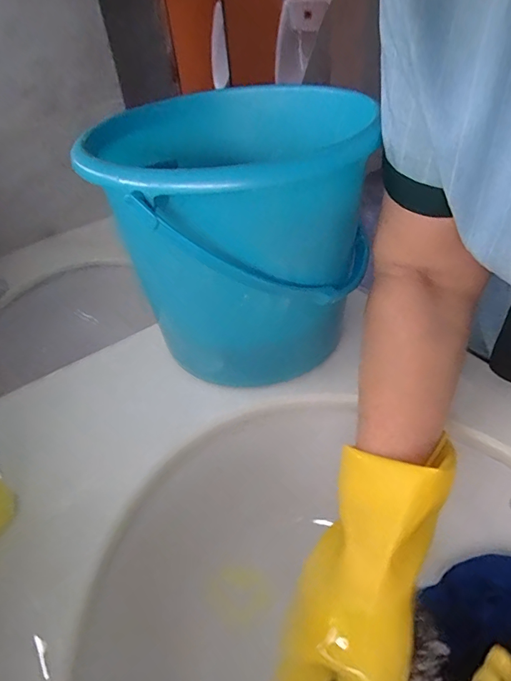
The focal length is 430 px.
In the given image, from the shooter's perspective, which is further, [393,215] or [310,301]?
[310,301]

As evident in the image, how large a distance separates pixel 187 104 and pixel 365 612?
1.489 feet

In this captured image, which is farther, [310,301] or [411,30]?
[310,301]

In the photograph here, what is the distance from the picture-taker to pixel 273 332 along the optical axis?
1.227 feet

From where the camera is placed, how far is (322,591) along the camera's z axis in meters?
0.263

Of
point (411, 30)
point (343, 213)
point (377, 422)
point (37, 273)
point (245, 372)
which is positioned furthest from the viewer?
point (37, 273)

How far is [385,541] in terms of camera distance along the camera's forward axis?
0.252 meters

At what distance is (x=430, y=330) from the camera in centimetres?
31.5

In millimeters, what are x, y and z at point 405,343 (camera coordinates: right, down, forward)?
(110, 2, 314)

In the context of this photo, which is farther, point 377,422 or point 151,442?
point 151,442

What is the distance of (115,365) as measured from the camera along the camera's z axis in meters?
0.504

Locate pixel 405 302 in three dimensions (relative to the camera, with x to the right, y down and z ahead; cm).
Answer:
(11.1, -2.8, 31.7)

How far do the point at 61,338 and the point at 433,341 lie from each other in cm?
93.4

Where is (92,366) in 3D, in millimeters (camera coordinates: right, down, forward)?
(-187, 30, 490)

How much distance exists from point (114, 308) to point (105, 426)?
2.095 feet

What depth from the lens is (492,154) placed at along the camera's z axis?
0.234 metres

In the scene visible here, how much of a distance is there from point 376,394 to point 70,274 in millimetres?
893

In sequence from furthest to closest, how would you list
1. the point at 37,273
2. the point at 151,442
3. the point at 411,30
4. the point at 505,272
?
the point at 37,273, the point at 151,442, the point at 505,272, the point at 411,30

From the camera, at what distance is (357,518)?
0.268m

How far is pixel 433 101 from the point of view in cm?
22.1

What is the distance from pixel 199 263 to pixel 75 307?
815 mm

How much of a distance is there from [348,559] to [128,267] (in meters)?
0.938

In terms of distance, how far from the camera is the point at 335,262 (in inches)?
13.90
